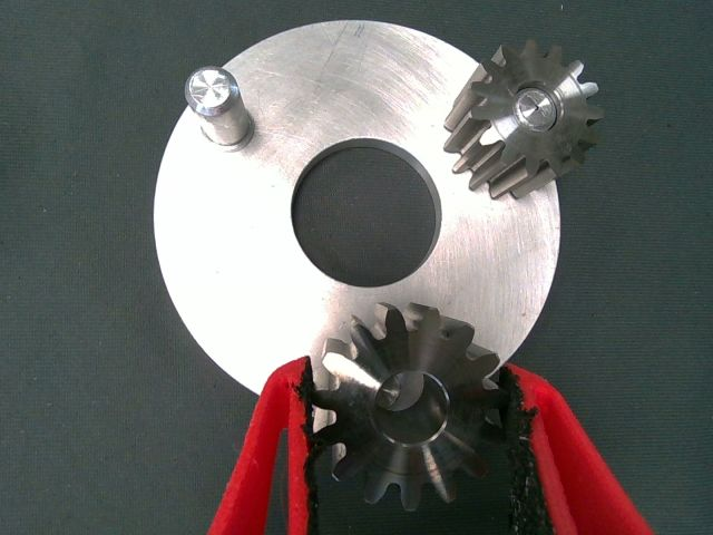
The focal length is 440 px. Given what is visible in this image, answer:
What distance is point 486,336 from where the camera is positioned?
5.66 inches

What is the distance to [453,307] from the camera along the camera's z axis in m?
0.144

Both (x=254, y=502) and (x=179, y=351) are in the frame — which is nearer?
(x=254, y=502)

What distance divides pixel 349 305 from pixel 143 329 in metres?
0.066

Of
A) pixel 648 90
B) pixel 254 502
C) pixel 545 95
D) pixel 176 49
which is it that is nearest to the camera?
pixel 254 502

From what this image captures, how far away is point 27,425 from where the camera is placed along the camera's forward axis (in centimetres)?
13.0

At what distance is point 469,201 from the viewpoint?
0.483ft

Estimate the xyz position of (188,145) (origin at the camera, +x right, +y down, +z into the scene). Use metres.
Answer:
(-0.056, -0.040, 0.137)

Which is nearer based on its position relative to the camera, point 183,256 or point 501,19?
point 183,256

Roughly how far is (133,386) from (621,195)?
0.602 ft

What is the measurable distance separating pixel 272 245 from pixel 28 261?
0.076 metres

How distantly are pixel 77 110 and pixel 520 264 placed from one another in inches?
6.14

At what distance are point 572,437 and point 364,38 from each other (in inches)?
5.35

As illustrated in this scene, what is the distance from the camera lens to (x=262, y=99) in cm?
14.2

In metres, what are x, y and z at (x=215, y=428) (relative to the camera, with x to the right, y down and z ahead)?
(-0.047, 0.049, 0.136)

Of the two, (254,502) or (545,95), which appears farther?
(545,95)

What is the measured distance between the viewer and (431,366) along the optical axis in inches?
3.49

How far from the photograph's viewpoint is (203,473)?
5.31 inches

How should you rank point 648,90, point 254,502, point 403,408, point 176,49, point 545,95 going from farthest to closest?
point 648,90 → point 176,49 → point 545,95 → point 403,408 → point 254,502

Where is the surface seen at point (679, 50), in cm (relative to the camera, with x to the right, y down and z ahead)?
(12.7, -8.9, 17.2)

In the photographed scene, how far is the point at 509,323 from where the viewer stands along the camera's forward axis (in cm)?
14.5

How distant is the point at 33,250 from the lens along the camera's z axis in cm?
13.5

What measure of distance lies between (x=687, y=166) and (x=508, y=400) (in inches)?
5.60
